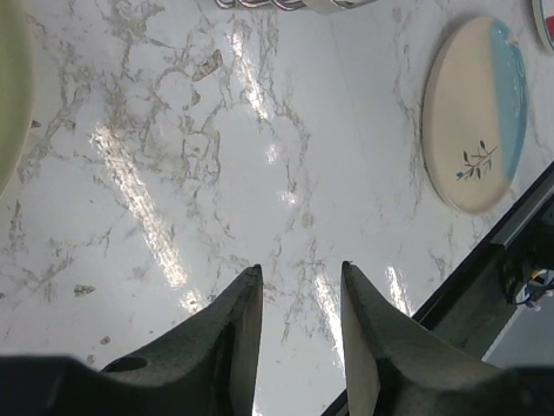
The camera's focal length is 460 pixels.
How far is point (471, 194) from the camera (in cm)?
50.4
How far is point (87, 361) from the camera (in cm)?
25.6
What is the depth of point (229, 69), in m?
0.291
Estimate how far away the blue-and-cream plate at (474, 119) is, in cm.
48.8
